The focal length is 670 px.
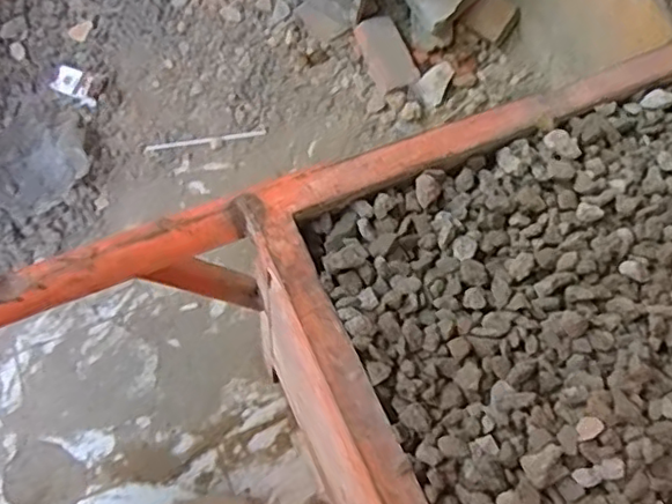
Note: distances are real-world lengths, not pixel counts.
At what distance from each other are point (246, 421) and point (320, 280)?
2.588 ft

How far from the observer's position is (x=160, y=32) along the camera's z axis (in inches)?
64.06

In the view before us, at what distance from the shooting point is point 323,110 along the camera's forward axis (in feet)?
5.071

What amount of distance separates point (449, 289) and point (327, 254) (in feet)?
0.351

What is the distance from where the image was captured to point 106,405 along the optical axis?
1.282m

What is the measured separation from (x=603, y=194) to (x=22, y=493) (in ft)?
3.754

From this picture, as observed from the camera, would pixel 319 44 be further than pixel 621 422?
Yes

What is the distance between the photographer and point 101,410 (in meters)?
1.279

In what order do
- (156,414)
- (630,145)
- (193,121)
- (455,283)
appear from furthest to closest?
(193,121)
(156,414)
(630,145)
(455,283)

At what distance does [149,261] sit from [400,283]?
0.214 m

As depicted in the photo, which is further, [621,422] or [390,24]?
[390,24]

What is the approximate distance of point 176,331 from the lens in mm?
1330

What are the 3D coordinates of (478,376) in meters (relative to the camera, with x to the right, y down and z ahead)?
(0.112, 0.098, 0.533)

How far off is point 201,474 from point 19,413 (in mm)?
385

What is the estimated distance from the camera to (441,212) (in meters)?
0.596

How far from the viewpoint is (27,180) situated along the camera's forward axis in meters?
1.440

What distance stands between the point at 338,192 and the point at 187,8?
124.8 centimetres

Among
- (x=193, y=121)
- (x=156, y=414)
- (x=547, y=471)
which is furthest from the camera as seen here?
(x=193, y=121)

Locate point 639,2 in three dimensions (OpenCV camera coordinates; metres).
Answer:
(0.550, -0.453, 1.233)

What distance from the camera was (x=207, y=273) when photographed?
26.07 inches

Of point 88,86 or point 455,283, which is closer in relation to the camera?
point 455,283

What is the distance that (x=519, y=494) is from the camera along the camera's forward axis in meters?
0.497

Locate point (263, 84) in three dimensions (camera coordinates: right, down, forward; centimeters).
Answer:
(-17.1, -39.1, 156.6)
